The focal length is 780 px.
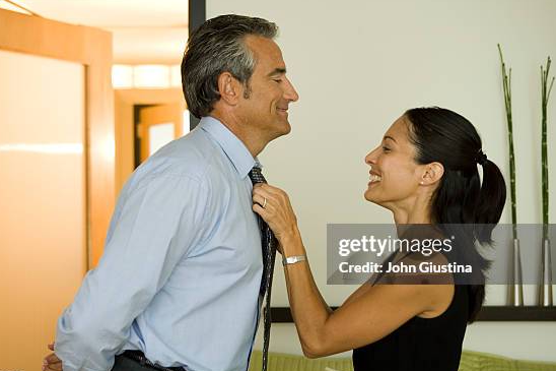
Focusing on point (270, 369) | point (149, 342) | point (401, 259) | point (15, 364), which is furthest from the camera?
point (15, 364)

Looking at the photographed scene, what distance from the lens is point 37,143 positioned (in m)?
3.87

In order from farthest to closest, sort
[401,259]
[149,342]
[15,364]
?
[15,364], [401,259], [149,342]

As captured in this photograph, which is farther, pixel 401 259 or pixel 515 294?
pixel 515 294

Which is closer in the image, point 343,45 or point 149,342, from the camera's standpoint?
point 149,342

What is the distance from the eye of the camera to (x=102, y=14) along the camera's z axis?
460 cm

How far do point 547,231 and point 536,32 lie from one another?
0.82 meters

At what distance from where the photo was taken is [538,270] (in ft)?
10.3

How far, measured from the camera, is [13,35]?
357 centimetres

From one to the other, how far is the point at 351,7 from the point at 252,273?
1772mm

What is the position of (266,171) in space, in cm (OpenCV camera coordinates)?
(-5, -6, 316)

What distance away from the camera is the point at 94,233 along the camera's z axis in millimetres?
4140

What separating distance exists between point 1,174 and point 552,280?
98.3 inches

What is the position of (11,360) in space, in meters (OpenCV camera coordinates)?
(-1.23, 0.81, 3.59)

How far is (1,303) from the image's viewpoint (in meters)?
3.61

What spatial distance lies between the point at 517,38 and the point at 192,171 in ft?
6.81

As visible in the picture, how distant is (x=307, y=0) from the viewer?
3175mm

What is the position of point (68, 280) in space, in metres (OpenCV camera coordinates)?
(-1.09, 0.49, 4.03)

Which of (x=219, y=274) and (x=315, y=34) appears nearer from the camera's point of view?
(x=219, y=274)

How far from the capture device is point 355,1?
10.4 feet

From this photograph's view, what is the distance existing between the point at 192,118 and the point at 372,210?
0.82m

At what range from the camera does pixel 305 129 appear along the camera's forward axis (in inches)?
125

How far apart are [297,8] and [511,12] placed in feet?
2.89
